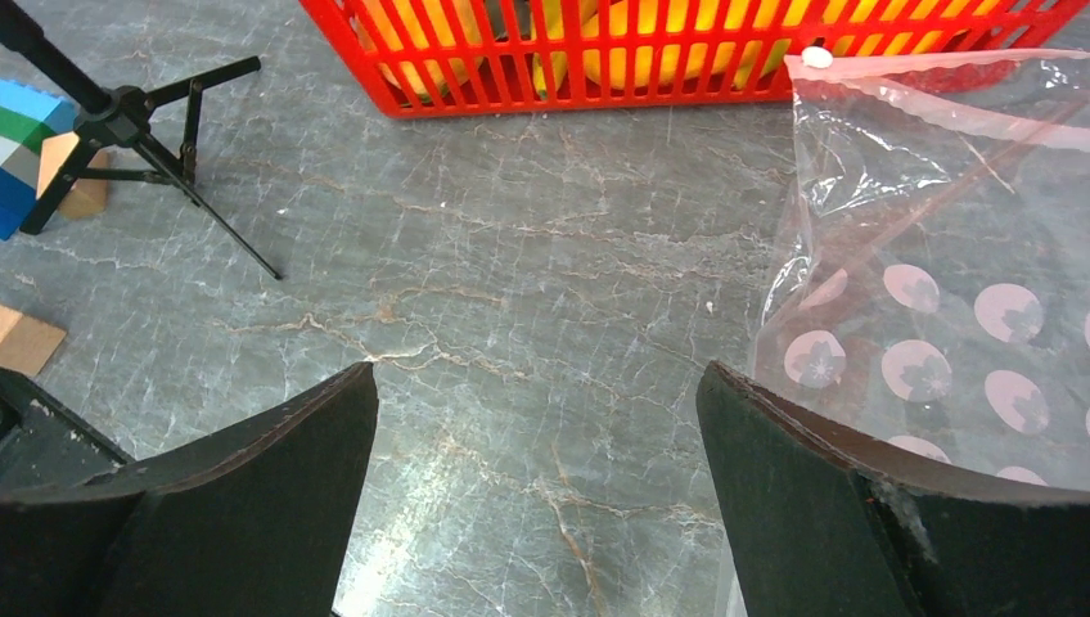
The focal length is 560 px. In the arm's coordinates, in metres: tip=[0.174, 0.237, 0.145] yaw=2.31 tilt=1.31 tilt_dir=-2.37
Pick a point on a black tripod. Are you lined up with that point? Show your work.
Black tripod: at (115, 109)
Going straight down, the gripper lands at: (566, 457)
Gap right in the image ≈ -0.237 m
Gap up in the image ≈ 0.174 m
Image right, in the arm's axes = (cos(yaw), sin(yaw)) = (cos(2.31), sin(2.31)) = (-0.674, 0.739)
Image up, in the arm's axes = (-sin(yaw), cos(yaw)) = (-0.739, -0.674)
Move = gap right * image right + gap up * image up = -0.237 * (-0.674, 0.739) + 0.174 * (-0.739, -0.674) = (0.031, -0.292) m
Goal = tip + move = (0.174, 0.237) + (0.031, -0.292) = (0.205, -0.055) m
Distance to move = sqrt(0.031^2 + (-0.292)^2) = 0.294 m
Lined up (within 0.02 m)? 0.294 >= 0.02, so no
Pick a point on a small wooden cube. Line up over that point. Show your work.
Small wooden cube: at (32, 339)
Going straight down, the gripper lands at: (566, 457)
Gap right in the image ≈ -0.300 m
Gap up in the image ≈ 0.065 m
Image right, in the arm's axes = (cos(yaw), sin(yaw)) = (cos(2.31), sin(2.31)) = (-0.674, 0.739)
Image up, in the arm's axes = (-sin(yaw), cos(yaw)) = (-0.739, -0.674)
Move = gap right * image right + gap up * image up = -0.300 * (-0.674, 0.739) + 0.065 * (-0.739, -0.674) = (0.154, -0.266) m
Goal = tip + move = (0.174, 0.237) + (0.154, -0.266) = (0.328, -0.029) m
Distance to move = sqrt(0.154^2 + (-0.266)^2) = 0.307 m
Lined up before moving (within 0.02 m)? 0.307 >= 0.02, so no
